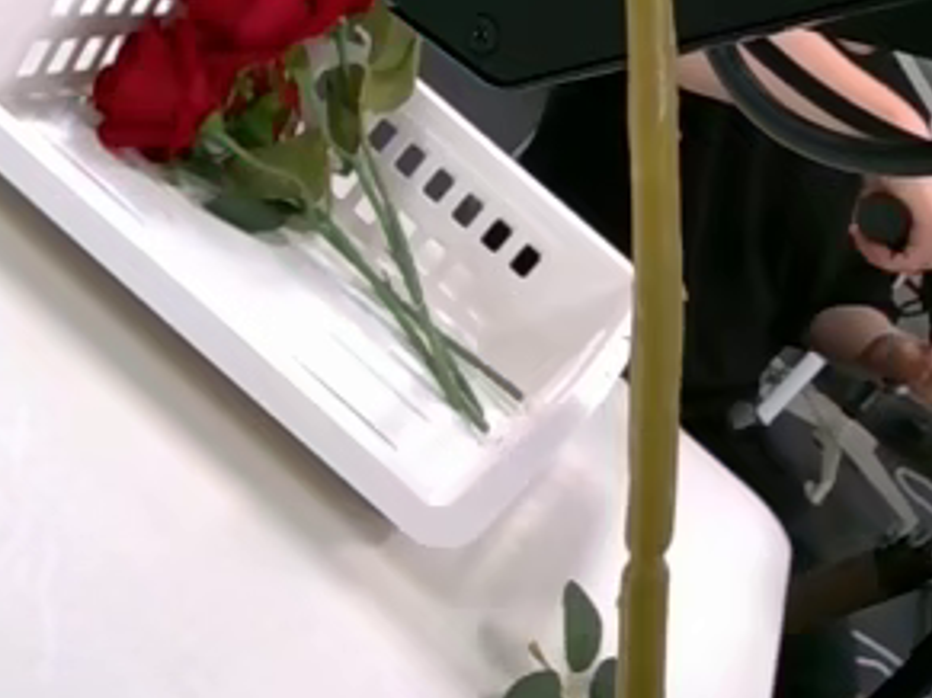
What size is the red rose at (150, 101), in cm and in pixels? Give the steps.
True size ~ 7.7 cm
Edge pixels: (113, 149), (201, 39)
Size in the image = sqrt((201 - 113)**2 + (149 - 39)**2) = 141 px
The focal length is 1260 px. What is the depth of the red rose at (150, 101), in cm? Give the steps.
Distance = focal length * true size / size in the image = 1260 * 7.7 / 141 = 68.8 cm
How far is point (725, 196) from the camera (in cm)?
122.8
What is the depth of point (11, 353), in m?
0.516
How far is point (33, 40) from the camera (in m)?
0.649
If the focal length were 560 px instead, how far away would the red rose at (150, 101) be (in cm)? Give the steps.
Distance = focal length * true size / size in the image = 560 * 7.7 / 141 = 30.6 cm
